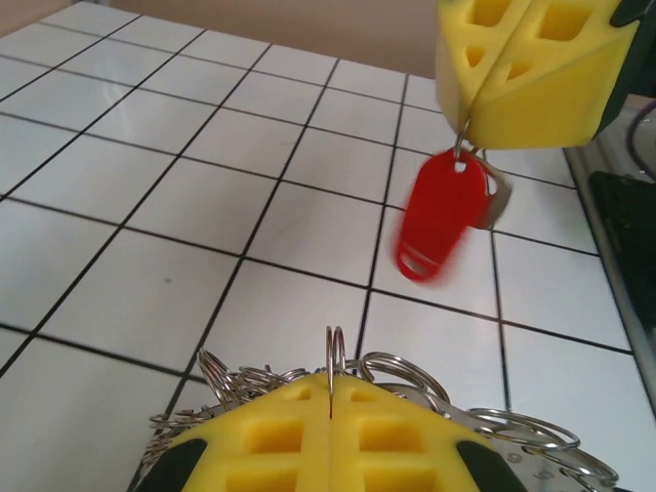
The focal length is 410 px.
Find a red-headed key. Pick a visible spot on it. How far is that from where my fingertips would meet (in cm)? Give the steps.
Where the fingertips would meet: at (332, 395), depth ≈ 9.4 cm
Red-headed key: at (449, 199), depth ≈ 12.0 cm
Forward = object depth − fingertip depth = 12.0 − 9.4 = 2.6 cm
Right of the fingertips ≈ 3.5 cm
Down from the fingertips ≈ -4.9 cm
Distance = √(forward² + right² + down²) = √(2.6² + 3.5² + (-4.9)²) = 6.6 cm
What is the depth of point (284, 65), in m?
0.542
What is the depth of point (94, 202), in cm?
33.1
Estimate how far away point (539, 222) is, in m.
0.386
